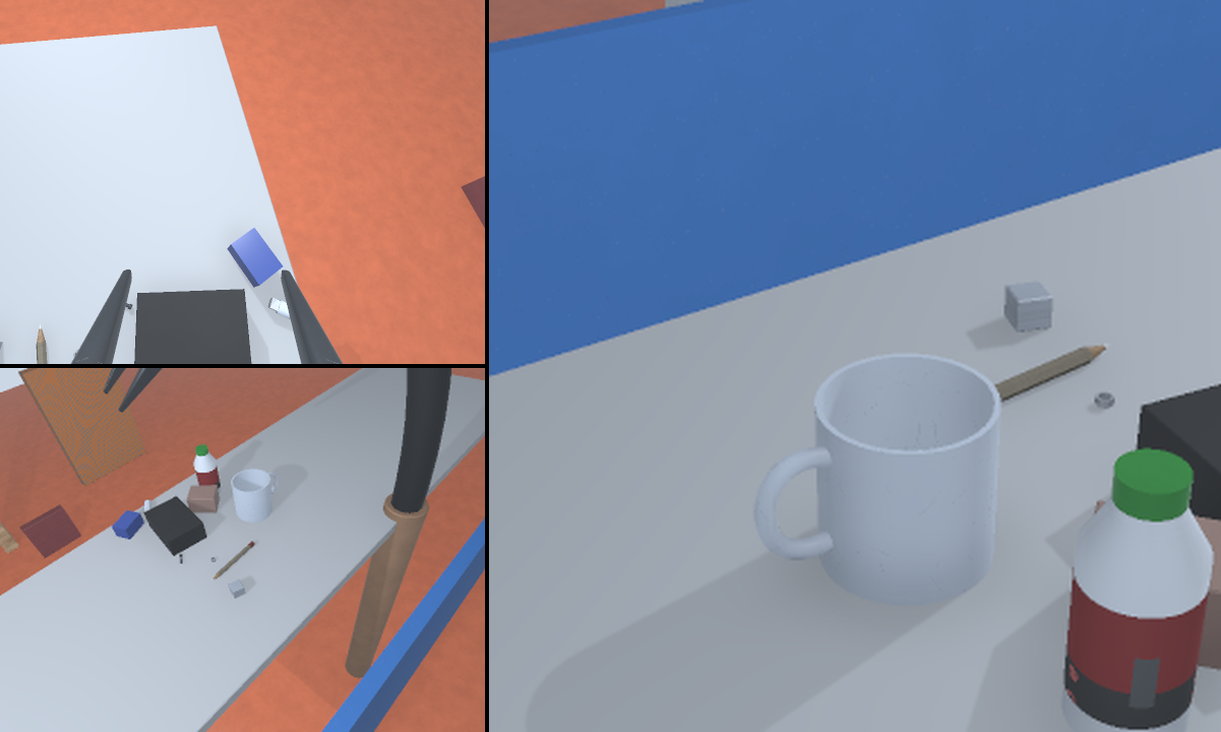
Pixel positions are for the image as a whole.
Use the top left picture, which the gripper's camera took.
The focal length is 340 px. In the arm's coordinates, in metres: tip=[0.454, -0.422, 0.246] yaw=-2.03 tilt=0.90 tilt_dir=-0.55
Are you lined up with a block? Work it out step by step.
Block: at (254, 257)
Where the gripper would land if it went straight down: (180, 302)
Offset right in the image: about 0.095 m
Offset up in the image: about 0.053 m
Image right, in the arm's axes = (cos(yaw), sin(yaw)) = (cos(-2.03), sin(-2.03)) = (-0.443, -0.896)
Image up, in the arm's axes = (-sin(yaw), cos(yaw)) = (0.896, -0.443)
Move = offset right * image right + offset up * image up = 0.095 * (-0.443, -0.896) + 0.053 * (0.896, -0.443) = (0.005, -0.109) m
New position = tip + move = (0.454, -0.422) + (0.005, -0.109) = (0.459, -0.531) m
Distance to move = sqrt(0.005^2 + (-0.109)^2) = 0.109 m
Lined up (within 0.02 m)? 0.109 >= 0.02, so no
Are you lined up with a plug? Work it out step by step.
Plug: at (279, 307)
Where the gripper would land if it went straight down: (180, 302)
Offset right in the image: about 0.126 m
Offset up in the image: about -0.005 m
Image right, in the arm's axes = (cos(yaw), sin(yaw)) = (cos(-2.03), sin(-2.03)) = (-0.443, -0.896)
Image up, in the arm's axes = (-sin(yaw), cos(yaw)) = (0.896, -0.443)
Move = offset right * image right + offset up * image up = 0.126 * (-0.443, -0.896) + (-0.005) * (0.896, -0.443) = (-0.060, -0.111) m
New position = tip + move = (0.454, -0.422) + (-0.060, -0.111) = (0.394, -0.533) m
Distance to move = sqrt((-0.060)^2 + (-0.111)^2) = 0.126 m
Lined up (within 0.02 m)? 0.126 >= 0.02, so no
